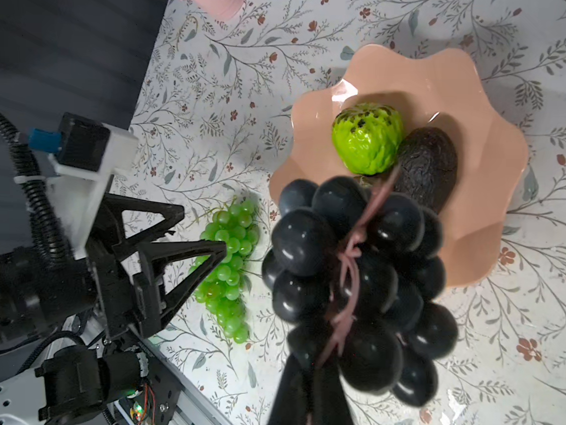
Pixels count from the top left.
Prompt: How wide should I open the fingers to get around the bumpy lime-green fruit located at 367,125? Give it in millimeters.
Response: About 70 mm

